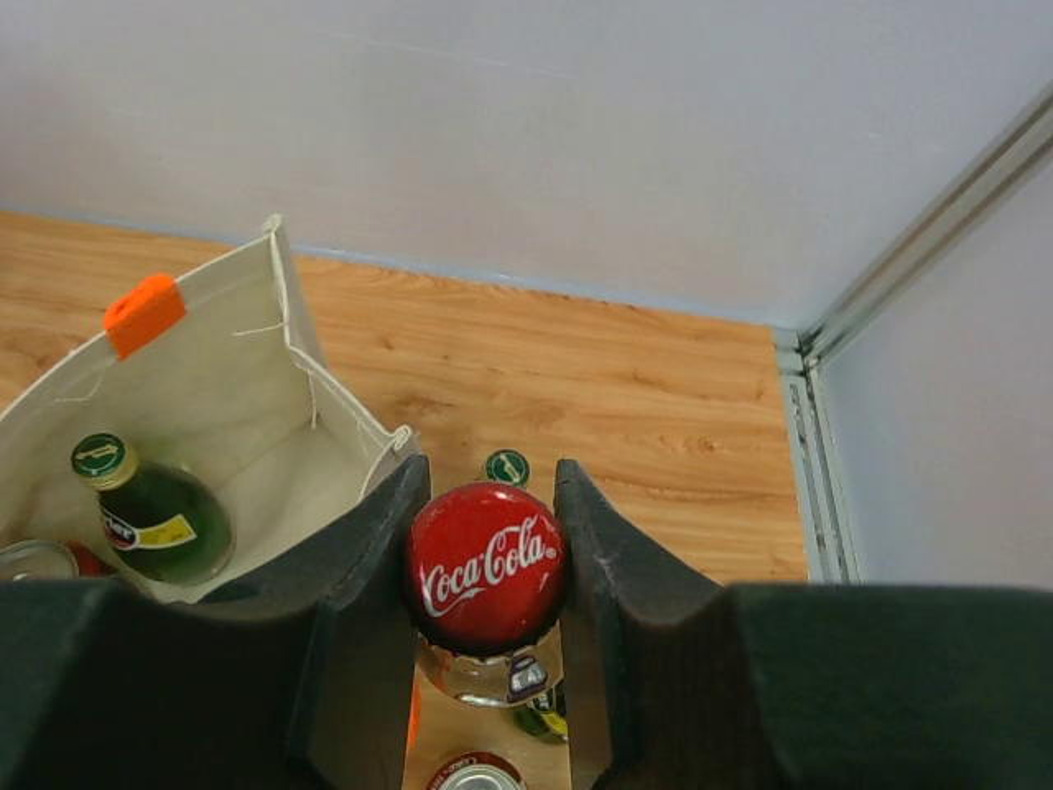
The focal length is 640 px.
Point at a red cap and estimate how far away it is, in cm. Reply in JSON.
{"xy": [487, 555], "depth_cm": 9.0}
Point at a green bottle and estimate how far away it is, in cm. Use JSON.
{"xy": [166, 525], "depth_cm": 38.3}
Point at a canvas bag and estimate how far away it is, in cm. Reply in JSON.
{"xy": [232, 399], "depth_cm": 44.0}
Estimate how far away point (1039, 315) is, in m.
0.455
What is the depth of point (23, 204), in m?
0.602
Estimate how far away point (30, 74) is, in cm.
48.0
